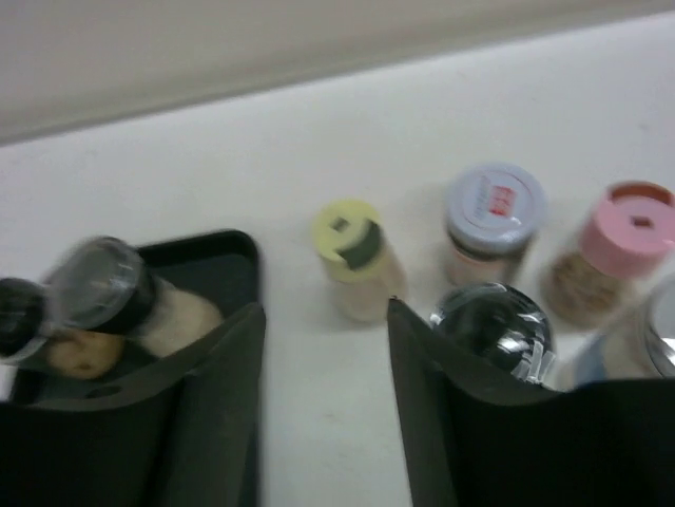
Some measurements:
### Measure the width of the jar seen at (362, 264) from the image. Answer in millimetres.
46mm

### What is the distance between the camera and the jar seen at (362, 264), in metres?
0.262m

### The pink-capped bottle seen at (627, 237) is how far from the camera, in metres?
0.222m

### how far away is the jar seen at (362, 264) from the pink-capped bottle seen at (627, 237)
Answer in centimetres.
14.8cm

